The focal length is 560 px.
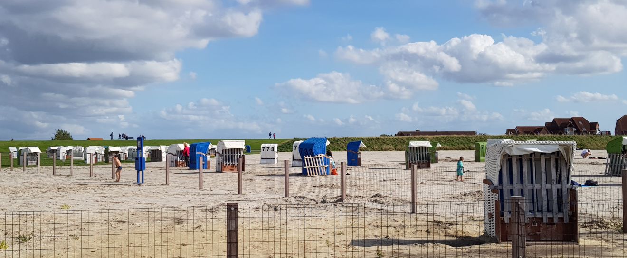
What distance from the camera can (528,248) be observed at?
1020cm

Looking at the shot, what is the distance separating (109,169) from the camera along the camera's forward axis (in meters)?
39.0

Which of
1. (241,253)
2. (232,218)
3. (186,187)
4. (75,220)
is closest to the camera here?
(232,218)

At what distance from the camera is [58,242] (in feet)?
36.2

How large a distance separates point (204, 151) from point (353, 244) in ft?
93.5

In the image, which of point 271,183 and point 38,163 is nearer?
point 271,183

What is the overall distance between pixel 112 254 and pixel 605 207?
519 inches

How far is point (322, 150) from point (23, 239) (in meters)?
21.6

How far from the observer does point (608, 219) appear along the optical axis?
13.3 metres

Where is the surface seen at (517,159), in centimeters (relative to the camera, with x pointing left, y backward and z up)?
(-382, -1061, -58)

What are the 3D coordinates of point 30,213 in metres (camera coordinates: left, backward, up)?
(7.63, -15.20, -2.28)

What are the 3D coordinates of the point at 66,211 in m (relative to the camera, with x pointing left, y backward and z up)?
(6.83, -15.64, -2.30)

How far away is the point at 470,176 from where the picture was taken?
92.6ft

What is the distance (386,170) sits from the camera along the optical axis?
3456 centimetres

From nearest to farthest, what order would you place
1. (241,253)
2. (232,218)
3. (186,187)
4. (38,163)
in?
(232,218), (241,253), (186,187), (38,163)

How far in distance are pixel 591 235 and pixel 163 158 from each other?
45286 mm

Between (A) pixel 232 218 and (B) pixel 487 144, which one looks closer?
(A) pixel 232 218

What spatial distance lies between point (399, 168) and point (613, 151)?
42.4ft

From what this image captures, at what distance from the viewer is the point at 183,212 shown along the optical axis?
15.1 metres

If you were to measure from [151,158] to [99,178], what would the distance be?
23.5 m

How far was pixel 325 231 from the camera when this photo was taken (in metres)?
12.0

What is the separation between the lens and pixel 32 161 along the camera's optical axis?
1977 inches

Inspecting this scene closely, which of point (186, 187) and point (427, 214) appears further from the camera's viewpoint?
point (186, 187)
